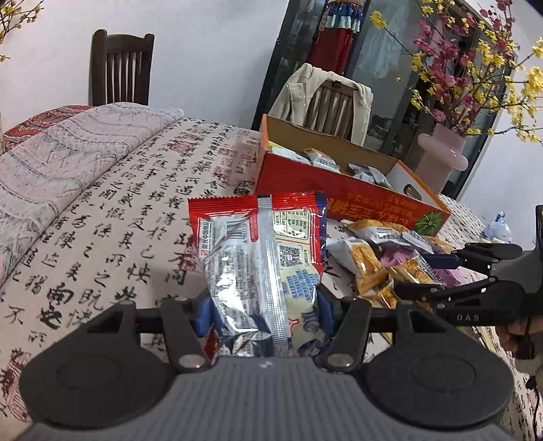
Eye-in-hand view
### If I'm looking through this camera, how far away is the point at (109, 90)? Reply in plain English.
The image puts the point at (109, 90) at a depth of 634 mm.

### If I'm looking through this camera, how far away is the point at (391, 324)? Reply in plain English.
The image puts the point at (391, 324) at a depth of 86 mm.

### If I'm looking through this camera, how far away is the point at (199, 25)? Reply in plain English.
The image puts the point at (199, 25) at a depth of 1227 mm.

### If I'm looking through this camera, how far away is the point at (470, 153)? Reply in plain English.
The image puts the point at (470, 153) at a depth of 1921 mm.

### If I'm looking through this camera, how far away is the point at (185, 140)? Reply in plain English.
The image puts the point at (185, 140) at a depth of 421 mm.

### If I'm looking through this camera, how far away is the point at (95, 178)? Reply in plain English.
The image puts the point at (95, 178) at a depth of 254 mm.

